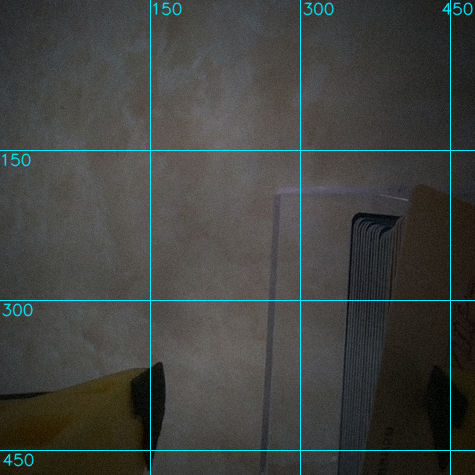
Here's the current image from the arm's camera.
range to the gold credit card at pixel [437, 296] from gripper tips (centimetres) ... 5.0
